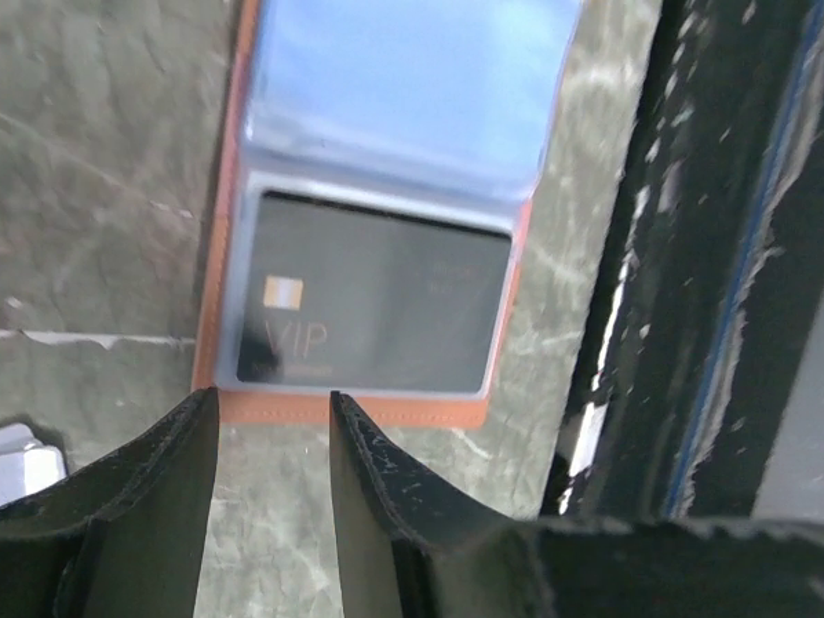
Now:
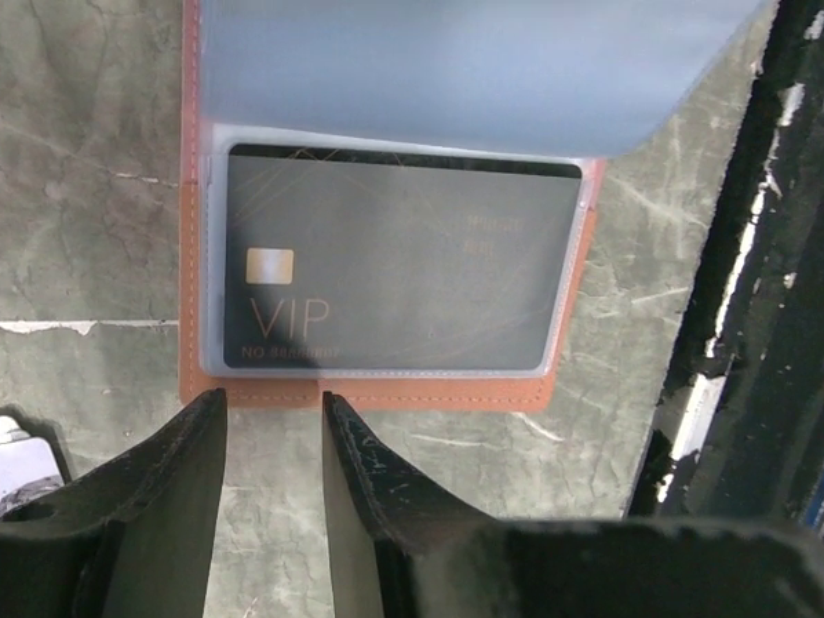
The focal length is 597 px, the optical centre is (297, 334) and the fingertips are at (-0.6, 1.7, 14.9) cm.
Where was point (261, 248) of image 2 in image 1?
[277, 277]
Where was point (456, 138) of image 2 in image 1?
[430, 202]
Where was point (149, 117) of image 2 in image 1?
[191, 161]
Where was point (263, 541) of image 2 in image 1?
[244, 555]
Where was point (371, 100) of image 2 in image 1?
[373, 166]
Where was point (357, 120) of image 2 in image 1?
[360, 179]
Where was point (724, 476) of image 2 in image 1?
[605, 490]
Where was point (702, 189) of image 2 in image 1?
[588, 258]
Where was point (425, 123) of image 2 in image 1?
[409, 187]
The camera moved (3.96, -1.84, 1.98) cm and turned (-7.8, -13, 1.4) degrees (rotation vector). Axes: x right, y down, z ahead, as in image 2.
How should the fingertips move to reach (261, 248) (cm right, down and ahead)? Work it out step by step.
Same point in image 1: (277, 277)
Lens distortion: small
With the camera's turn undone = (277, 277) rotated by (7.8, 13, -1.4) degrees = (413, 190)
Parallax in x = 413 - 261 = 152 px
Pixels from centre = 413 - 297 = 116 px
Depth = (focal length * move right - pixels from centre * move ahead) / parallax = (597 * 3.96 - 116 * 1.98) / 152 = (2364.12 - 229.68) / 152 = 2134.44 / 152 = 14.0 cm
Right of the camera = (x - centre x) * depth / focal length = (261 - 297) * 14.0 / 597 = -0.8 cm
Down from the camera = (y - centre y) * depth / focal length = (248 - 334) * 14.0 / 597 = -2.0 cm
From the fingertips = (right, down, depth) - fingertips = (-0.8, -2.0, 14.0) - (-0.6, 1.7, 14.9) = (-0.2, -3.7, -0.9) cm
Between the fingers? no
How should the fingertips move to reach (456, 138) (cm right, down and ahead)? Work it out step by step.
Same point in image 1: (430, 202)
Lens distortion: small
With the camera's turn undone = (430, 202) rotated by (7.8, 13, -1.4) degrees = (587, 93)
Parallax in x = 587 - 456 = 131 px
Pixels from centre = 587 - 297 = 290 px
Depth = (focal length * move right - pixels from centre * move ahead) / parallax = (597 * 3.96 - 290 * 1.98) / 131 = (2364.12 - 574.2) / 131 = 1789.92 / 131 = 13.7 cm
Right of the camera = (x - centre x) * depth / focal length = (456 - 297) * 13.7 / 597 = 3.6 cm
Down from the camera = (y - centre y) * depth / focal length = (138 - 334) * 13.7 / 597 = -4.5 cm
From the fingertips = (right, down, depth) - fingertips = (3.6, -4.5, 13.7) - (-0.6, 1.7, 14.9) = (4.2, -6.2, -1.2) cm
Between the fingers? no
